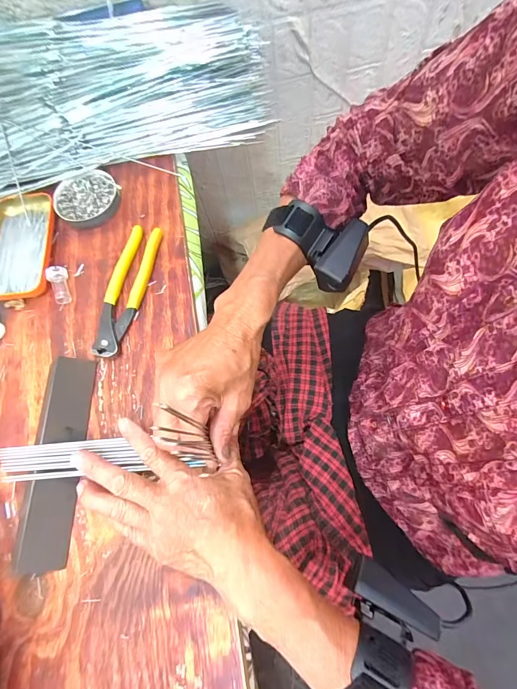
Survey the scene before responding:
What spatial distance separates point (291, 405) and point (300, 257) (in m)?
0.252

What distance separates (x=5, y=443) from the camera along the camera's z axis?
34.9 centimetres

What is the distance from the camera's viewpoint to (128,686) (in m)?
0.276

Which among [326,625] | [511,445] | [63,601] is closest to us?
[511,445]

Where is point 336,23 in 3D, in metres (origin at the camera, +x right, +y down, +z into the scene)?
(0.144, -0.595, 0.625)

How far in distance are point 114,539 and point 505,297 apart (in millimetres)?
360

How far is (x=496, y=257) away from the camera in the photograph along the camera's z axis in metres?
0.191

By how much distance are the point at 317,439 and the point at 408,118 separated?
37.6 centimetres

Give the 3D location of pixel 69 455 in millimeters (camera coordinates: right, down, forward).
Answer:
(-177, 104, 316)

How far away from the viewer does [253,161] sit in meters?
0.850

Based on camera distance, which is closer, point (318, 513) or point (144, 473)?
point (144, 473)

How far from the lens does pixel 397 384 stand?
298 mm

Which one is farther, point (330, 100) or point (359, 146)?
point (330, 100)

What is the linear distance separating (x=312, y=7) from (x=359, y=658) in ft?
2.903

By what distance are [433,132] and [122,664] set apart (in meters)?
0.483

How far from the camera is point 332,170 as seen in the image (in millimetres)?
304

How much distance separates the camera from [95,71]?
0.465m

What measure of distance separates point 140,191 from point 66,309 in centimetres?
18.2

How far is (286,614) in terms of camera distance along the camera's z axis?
0.786 ft

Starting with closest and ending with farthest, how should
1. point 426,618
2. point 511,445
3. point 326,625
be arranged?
point 511,445
point 326,625
point 426,618

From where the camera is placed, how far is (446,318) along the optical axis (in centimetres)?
22.8

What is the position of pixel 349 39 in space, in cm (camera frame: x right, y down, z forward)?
(17.6, -59.1, 65.4)

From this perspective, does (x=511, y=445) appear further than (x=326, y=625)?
No
